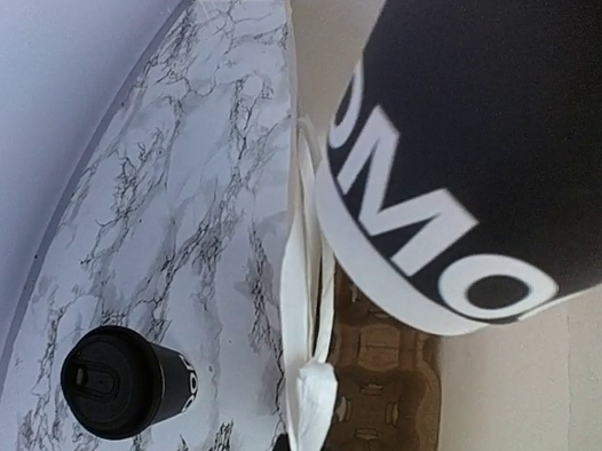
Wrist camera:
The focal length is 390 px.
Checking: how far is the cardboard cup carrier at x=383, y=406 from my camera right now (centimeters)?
About 30.6 centimeters
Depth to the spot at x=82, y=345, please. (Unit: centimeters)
About 25.1 centimeters
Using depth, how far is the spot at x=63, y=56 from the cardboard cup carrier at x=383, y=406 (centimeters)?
About 56.1 centimeters
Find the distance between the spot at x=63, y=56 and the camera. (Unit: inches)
About 16.5 inches
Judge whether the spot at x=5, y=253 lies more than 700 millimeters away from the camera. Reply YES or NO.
NO
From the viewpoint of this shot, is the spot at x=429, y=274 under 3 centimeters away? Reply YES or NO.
NO
